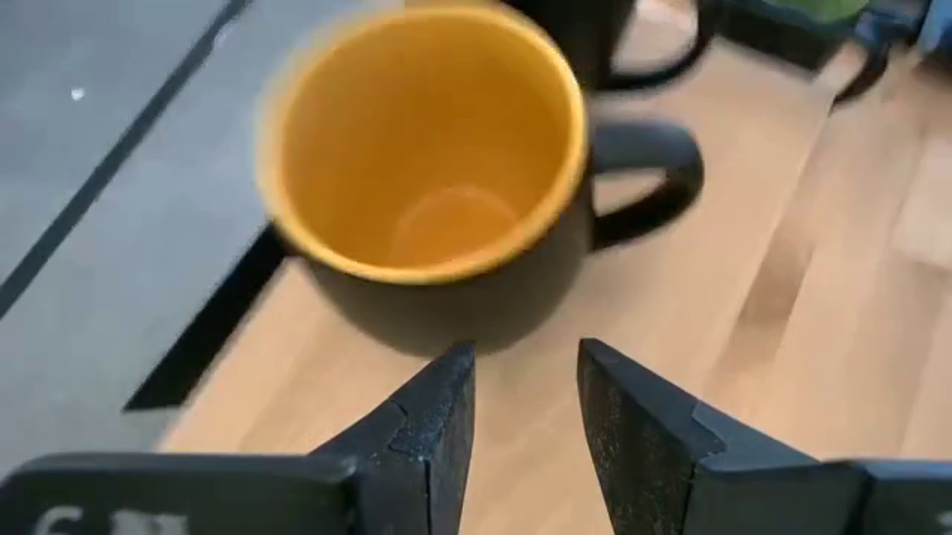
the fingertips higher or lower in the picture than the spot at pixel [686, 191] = Lower
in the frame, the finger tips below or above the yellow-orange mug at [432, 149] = Below
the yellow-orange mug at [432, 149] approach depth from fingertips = 3.2 in
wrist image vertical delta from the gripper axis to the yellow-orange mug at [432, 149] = Up 1.5 in
